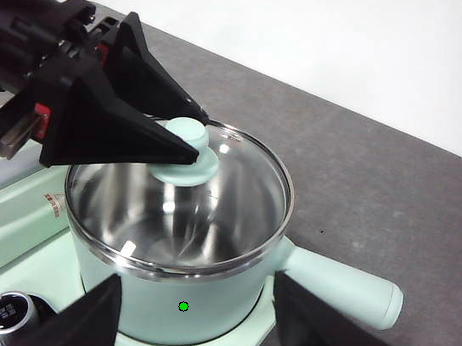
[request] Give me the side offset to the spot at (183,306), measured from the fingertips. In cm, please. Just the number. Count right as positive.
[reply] -0.9
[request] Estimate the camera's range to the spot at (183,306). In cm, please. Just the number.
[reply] 23.9
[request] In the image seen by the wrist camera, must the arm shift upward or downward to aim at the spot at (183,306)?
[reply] down
